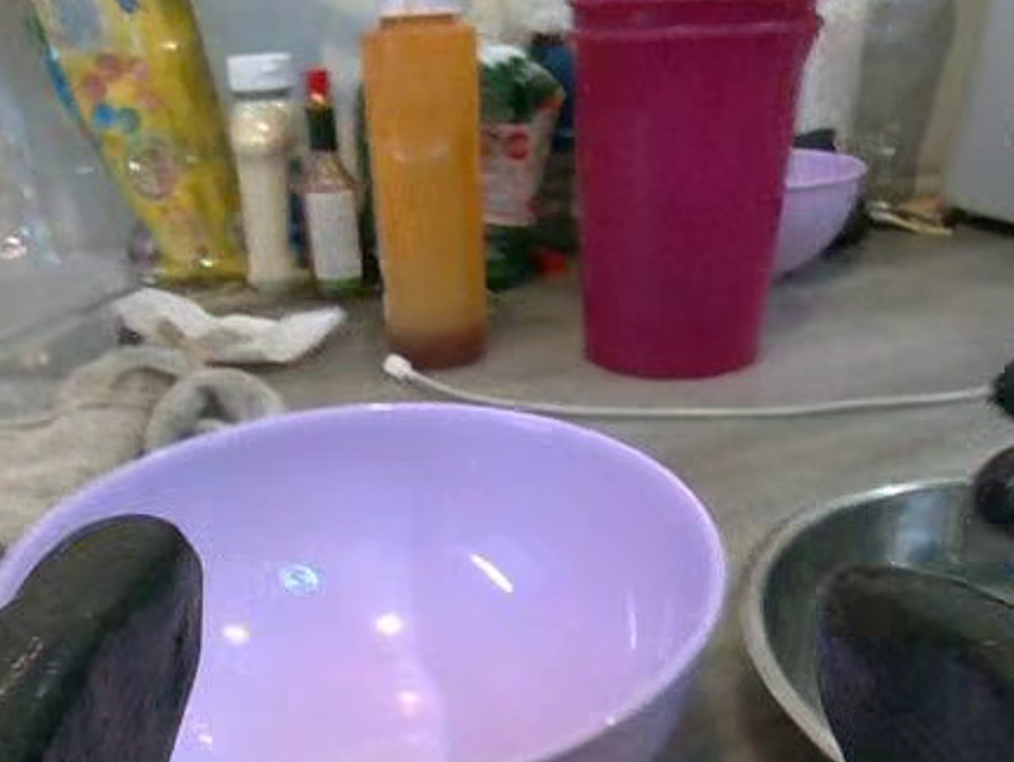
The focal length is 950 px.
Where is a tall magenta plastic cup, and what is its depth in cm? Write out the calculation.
Location: (682, 104)
Opposite edges: (696, 26), (703, 375)
Span in pixels = sqrt((703 - 696)^2 + (375 - 26)^2) = 349 px
Physical span ≈ 14.5 cm
Depth = focal length * physical span / span in pixels = 950 * 14.5 / 349 = 39.5 cm
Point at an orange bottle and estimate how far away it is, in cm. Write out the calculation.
Location: (420, 53)
Opposite edges: (372, 174), (479, 170)
Span in pixels = sqrt((479 - 372)^2 + (174 - 170)^2) = 107 px
Physical span ≈ 4.9 cm
Depth = focal length * physical span / span in pixels = 950 * 4.9 / 107 = 43.5 cm
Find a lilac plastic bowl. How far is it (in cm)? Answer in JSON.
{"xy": [463, 605], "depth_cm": 25.0}
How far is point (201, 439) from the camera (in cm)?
24.1
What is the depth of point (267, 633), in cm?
24.5
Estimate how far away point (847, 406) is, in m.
0.401
